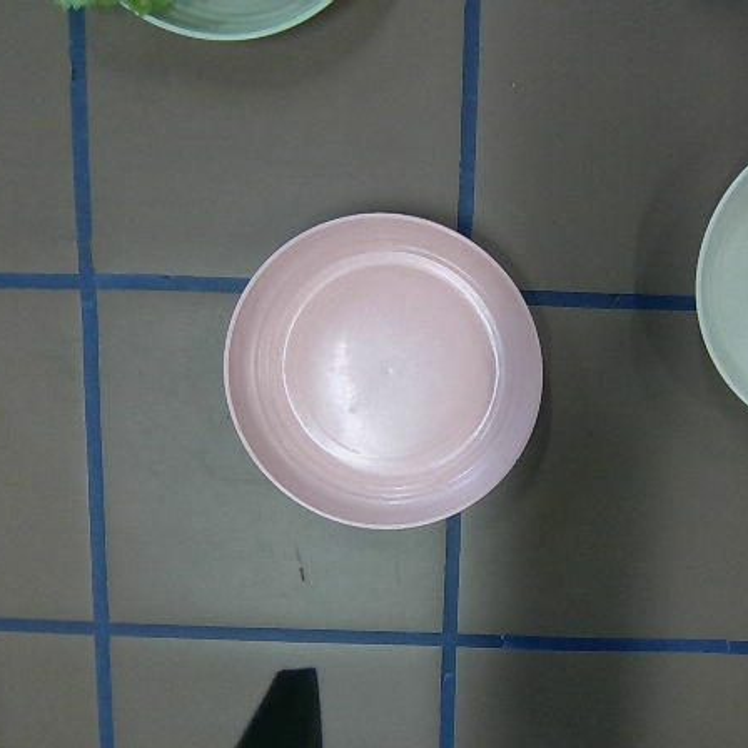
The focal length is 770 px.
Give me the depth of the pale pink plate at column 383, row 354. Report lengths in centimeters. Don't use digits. fifty-one centimetres
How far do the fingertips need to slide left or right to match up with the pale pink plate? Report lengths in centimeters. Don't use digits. left: nine centimetres
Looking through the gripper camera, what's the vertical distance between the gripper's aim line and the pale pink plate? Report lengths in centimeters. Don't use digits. up: five centimetres
